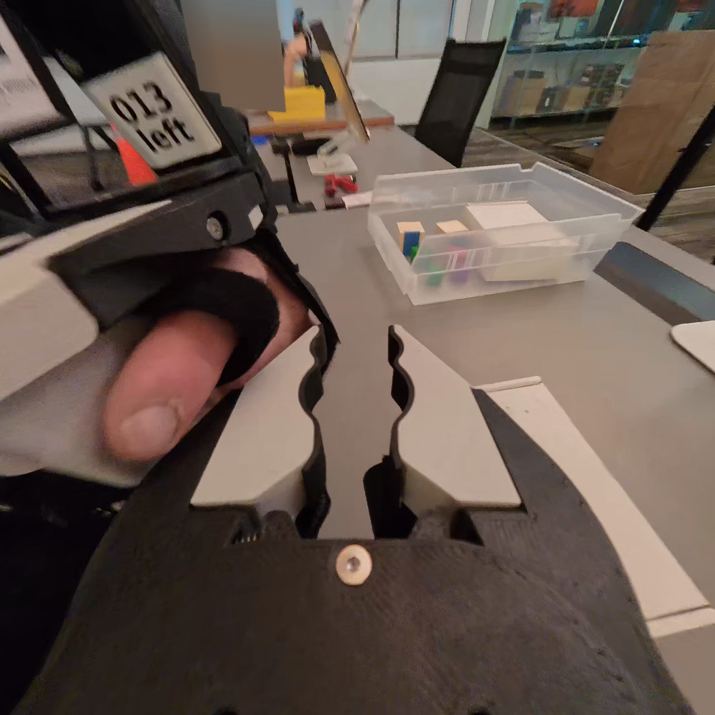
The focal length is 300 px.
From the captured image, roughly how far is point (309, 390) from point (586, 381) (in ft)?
1.10

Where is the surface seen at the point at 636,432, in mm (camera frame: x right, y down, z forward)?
(255, 69, 274)

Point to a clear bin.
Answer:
[580,216]

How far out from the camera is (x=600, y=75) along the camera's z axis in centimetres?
403.1

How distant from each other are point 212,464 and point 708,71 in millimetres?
3600

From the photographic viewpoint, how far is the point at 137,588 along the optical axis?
0.163 feet

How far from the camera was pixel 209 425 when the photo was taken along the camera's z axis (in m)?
0.08

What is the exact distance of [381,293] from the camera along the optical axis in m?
0.43

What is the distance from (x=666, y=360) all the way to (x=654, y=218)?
65.99 inches

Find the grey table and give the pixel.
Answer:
(503, 348)

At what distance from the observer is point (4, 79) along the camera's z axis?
17.69 inches

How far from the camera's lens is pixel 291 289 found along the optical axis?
0.479ft

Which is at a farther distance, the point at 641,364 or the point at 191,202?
the point at 641,364

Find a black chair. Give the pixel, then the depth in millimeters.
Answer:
(456,97), 1362 millimeters

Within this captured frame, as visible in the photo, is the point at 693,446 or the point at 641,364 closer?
the point at 693,446

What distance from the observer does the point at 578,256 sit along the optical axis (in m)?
0.40

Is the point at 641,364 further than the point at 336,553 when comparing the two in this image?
Yes

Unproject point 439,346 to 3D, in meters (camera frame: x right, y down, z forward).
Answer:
(0.097, -0.013, 0.355)

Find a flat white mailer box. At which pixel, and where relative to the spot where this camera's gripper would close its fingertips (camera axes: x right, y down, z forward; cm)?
(602, 492), offset (19.4, 12.2, 8.6)

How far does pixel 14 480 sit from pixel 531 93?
5873 mm

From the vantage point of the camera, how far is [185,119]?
0.12 m
